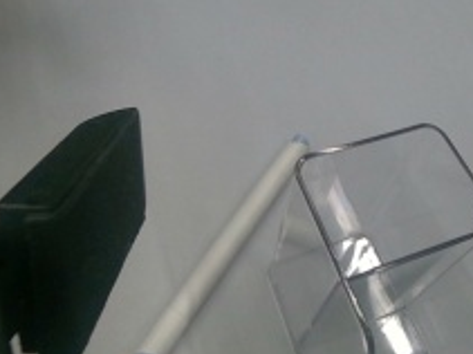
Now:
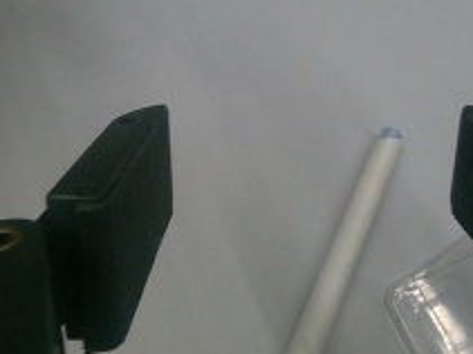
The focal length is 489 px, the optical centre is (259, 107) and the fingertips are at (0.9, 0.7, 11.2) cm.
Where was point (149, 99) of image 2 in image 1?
[115, 102]
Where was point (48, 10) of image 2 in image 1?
[48, 27]
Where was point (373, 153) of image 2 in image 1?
[281, 154]
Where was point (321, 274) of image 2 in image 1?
[215, 242]
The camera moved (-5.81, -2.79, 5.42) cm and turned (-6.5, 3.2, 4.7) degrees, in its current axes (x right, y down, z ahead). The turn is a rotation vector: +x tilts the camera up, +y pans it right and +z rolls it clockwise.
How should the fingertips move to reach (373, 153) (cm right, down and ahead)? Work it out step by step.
In image 1: (281, 154)
Lens distortion: small
Corrected for the turn = (281, 154) rotated by (6.5, -3.2, -4.7) degrees = (255, 98)
Disparity in x = 255 - 373 = -118 px
Pixels from centre = 255 - 259 = -4 px
Depth = (focal length · move right - pixels from centre · move ahead) / disparity = (489 · (-5.81) - (-4) · 5.42) / (-118) = (-2841.09 - (-21.68)) / (-118) = -2819.41 / (-118) = 23.9 cm
Right of the camera = (x - centre x) · depth / focal length = (373 - 259) · 23.9 / 489 = 5.6 cm
Down from the camera = (y - centre y) · depth / focal length = (153 - 107) · 23.9 / 489 = 2.2 cm
From the fingertips = (right, down, depth) - fingertips = (5.6, 2.2, 23.9) - (0.9, 0.7, 11.2) = (4.7, 1.5, 12.7) cm
Between the fingers? no
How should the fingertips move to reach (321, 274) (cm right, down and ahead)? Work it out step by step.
In image 1: (215, 242)
Lens distortion: small
Corrected for the turn = (215, 242) rotated by (6.5, -3.2, -4.7) degrees = (198, 189)
Disparity in x = 198 - 321 = -123 px
Pixels from centre = 198 - 259 = -61 px
Depth = (focal length · move right - pixels from centre · move ahead) / disparity = (489 · (-5.81) - (-61) · 5.42) / (-123) = (-2841.09 - (-330.62)) / (-123) = -2510.47 / (-123) = 20.4 cm
Right of the camera = (x - centre x) · depth / focal length = (321 - 259) · 20.4 / 489 = 2.6 cm
Down from the camera = (y - centre y) · depth / focal length = (274 - 107) · 20.4 / 489 = 7.0 cm
From the fingertips = (right, down, depth) - fingertips = (2.6, 7.0, 20.4) - (0.9, 0.7, 11.2) = (1.7, 6.3, 9.2) cm
Between the fingers? no
